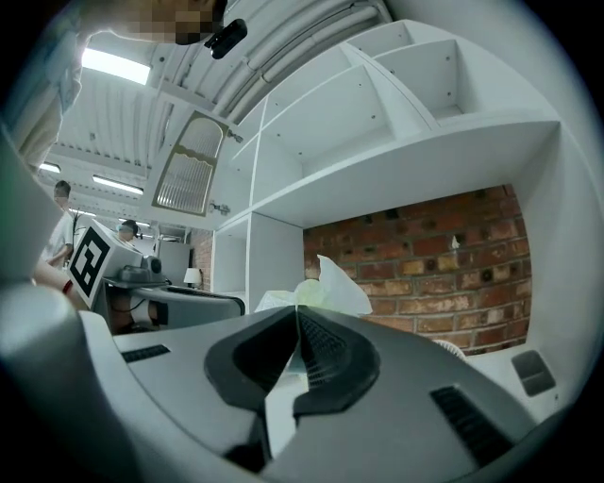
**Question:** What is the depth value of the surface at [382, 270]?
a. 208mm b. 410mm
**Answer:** b

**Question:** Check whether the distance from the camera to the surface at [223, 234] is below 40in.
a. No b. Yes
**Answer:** b

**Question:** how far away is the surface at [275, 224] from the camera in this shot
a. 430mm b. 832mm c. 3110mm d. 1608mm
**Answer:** a

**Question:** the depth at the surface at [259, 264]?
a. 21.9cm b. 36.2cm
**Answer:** b

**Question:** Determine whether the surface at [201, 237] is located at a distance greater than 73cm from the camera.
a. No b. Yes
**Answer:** b

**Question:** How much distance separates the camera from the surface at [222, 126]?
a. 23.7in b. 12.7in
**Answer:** a

